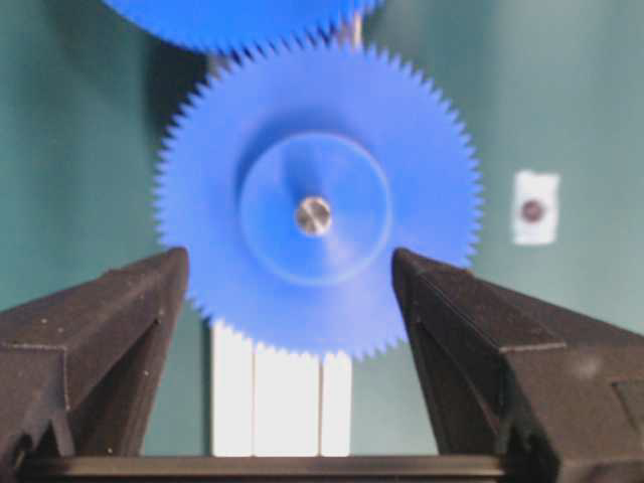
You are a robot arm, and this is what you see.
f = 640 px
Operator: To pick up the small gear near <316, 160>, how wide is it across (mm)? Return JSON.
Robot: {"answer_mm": 125}
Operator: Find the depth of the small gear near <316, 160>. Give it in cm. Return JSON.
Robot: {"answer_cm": 23.8}
